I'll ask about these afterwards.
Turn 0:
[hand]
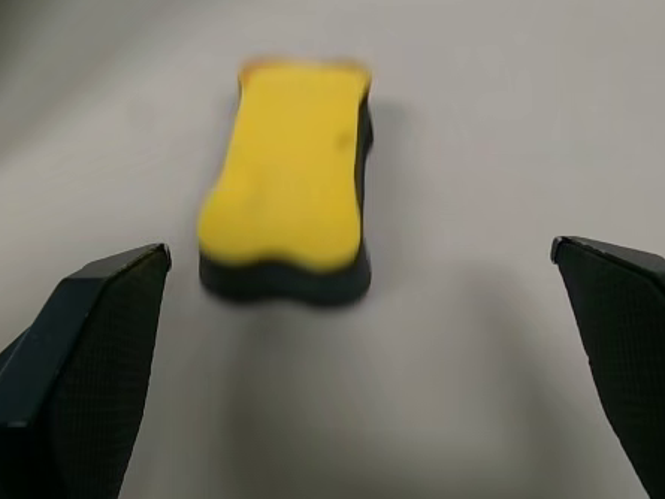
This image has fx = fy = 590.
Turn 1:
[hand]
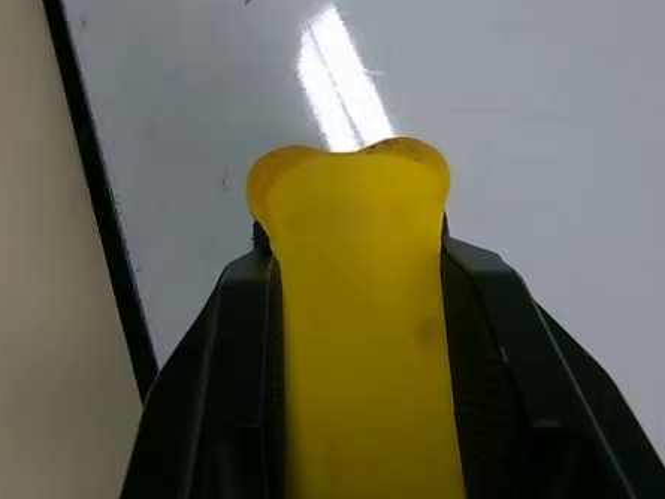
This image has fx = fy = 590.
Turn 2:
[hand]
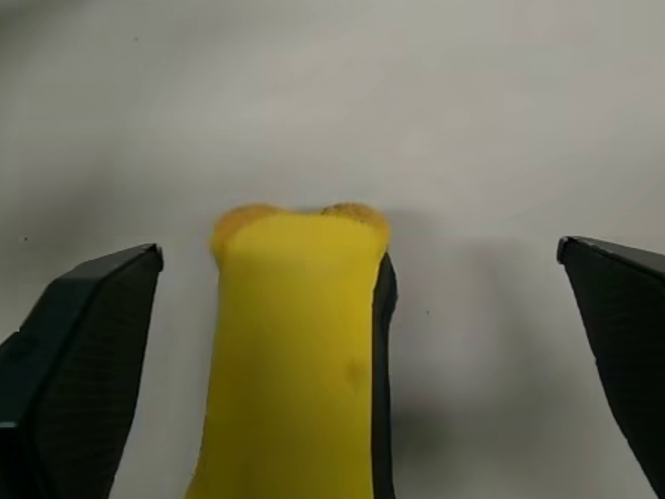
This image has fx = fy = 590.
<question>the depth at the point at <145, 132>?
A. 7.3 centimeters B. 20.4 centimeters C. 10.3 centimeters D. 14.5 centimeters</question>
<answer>D</answer>
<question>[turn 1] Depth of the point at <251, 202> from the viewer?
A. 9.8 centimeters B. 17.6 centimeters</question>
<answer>A</answer>
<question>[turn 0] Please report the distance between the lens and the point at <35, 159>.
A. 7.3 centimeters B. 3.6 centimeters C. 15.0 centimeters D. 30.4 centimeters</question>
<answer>C</answer>
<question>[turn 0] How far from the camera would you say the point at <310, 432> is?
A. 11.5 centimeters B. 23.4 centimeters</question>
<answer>A</answer>
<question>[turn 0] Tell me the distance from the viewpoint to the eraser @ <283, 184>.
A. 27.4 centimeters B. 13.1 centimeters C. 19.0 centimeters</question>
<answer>B</answer>
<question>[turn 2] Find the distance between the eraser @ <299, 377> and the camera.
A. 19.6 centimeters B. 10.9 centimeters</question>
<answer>B</answer>
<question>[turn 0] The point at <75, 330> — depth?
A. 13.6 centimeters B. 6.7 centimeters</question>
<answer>B</answer>
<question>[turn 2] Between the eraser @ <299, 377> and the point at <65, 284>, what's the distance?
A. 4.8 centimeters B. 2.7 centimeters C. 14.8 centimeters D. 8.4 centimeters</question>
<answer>A</answer>
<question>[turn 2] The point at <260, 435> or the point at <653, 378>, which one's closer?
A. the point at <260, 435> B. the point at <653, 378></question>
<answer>B</answer>
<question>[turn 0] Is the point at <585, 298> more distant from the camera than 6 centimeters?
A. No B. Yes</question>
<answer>B</answer>
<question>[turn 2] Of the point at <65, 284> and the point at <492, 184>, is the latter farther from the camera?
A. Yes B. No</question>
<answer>A</answer>
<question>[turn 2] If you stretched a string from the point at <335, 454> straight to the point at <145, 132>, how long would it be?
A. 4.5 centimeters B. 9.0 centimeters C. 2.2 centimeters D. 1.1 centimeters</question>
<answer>B</answer>
